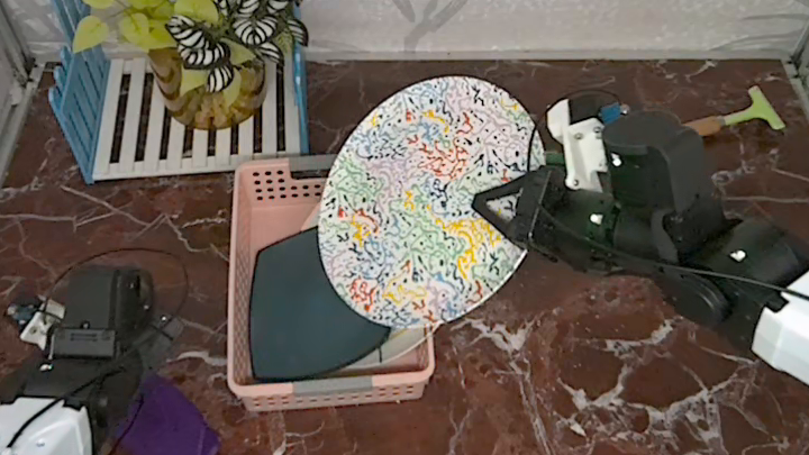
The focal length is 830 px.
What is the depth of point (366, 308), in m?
0.782
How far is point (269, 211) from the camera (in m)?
1.055
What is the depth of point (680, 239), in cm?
58.1
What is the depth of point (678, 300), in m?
0.568
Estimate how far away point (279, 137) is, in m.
1.114
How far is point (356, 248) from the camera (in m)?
0.826
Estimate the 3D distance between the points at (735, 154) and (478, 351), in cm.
47.2
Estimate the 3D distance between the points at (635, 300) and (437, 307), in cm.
34.8
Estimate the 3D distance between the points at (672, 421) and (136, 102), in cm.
79.1
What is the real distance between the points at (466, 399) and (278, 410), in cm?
20.6
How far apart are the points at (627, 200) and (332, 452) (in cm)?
45.4
